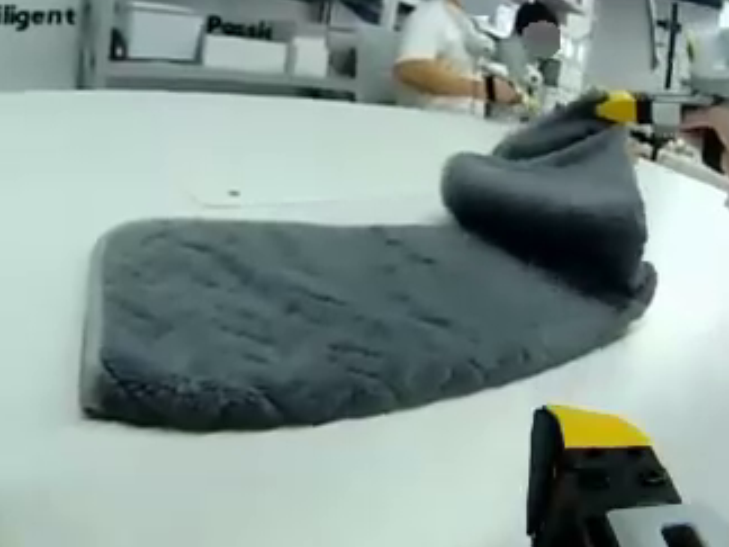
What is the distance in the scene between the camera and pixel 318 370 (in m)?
0.19

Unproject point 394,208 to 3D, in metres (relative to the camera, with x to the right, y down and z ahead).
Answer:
(0.028, -0.058, 0.432)

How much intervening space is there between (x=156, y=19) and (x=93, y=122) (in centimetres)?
169.5

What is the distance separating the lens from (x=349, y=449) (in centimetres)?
16.8

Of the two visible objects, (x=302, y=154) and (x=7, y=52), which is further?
(x=7, y=52)

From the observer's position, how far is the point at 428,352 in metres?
0.22

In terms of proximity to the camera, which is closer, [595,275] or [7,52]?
[595,275]

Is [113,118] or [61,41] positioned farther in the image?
[61,41]

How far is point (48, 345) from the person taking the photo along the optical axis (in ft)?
0.55

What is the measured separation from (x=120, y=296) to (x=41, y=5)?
95.57 inches

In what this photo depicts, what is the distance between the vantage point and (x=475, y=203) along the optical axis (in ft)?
1.27

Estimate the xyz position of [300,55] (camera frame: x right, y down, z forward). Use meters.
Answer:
(-0.318, -1.191, 2.408)

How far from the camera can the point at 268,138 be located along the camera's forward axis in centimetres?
59.5

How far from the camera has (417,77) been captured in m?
1.43

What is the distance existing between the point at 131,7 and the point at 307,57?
3.376ft

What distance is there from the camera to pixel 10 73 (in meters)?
1.70

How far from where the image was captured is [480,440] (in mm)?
186

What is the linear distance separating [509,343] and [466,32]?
1.53 meters

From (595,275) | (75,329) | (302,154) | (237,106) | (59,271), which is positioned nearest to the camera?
(75,329)

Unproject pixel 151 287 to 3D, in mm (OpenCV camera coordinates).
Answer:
(-98, 8, 206)

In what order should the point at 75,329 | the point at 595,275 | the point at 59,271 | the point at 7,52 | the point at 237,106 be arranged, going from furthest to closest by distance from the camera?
1. the point at 7,52
2. the point at 237,106
3. the point at 595,275
4. the point at 59,271
5. the point at 75,329

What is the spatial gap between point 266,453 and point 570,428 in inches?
3.99

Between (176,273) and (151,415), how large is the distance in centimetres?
9.2
